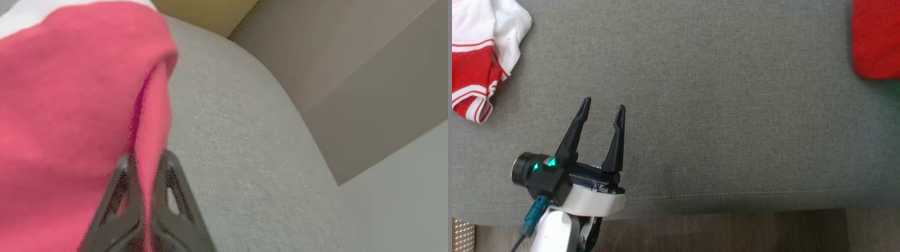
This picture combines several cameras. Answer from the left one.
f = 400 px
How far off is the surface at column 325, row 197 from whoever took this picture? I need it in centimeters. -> The surface at column 325, row 197 sits about 36.0 centimeters away.
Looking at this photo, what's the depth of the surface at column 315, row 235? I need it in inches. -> 12.7 inches.
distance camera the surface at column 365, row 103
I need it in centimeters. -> Maybe 45.2 centimeters.
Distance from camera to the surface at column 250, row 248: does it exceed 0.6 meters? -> no
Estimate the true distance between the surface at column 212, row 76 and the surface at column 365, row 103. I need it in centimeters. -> Approximately 16.8 centimeters.
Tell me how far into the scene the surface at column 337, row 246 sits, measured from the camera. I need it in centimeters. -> The depth is 32.9 centimeters.
